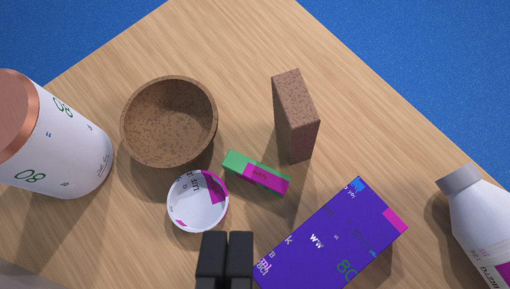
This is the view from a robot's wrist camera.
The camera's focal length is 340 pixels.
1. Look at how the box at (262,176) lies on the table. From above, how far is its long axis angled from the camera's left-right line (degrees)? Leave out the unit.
27
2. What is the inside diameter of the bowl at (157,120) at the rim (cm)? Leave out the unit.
8
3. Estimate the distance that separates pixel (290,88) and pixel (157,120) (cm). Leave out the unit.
15
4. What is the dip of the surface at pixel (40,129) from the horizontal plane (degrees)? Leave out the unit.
90
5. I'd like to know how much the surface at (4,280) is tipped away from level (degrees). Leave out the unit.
90
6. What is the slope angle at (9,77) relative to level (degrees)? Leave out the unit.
0
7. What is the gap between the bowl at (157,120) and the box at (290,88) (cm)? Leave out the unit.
5
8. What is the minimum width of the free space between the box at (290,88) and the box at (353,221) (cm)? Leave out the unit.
4
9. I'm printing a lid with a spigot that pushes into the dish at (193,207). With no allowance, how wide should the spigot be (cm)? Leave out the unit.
5
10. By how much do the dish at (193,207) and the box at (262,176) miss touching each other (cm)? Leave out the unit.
1
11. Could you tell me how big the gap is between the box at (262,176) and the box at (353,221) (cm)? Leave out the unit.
3
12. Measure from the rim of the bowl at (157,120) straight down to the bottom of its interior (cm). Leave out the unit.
3
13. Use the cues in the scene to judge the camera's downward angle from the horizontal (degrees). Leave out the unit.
71
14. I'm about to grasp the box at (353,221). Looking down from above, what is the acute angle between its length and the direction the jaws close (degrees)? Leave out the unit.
40
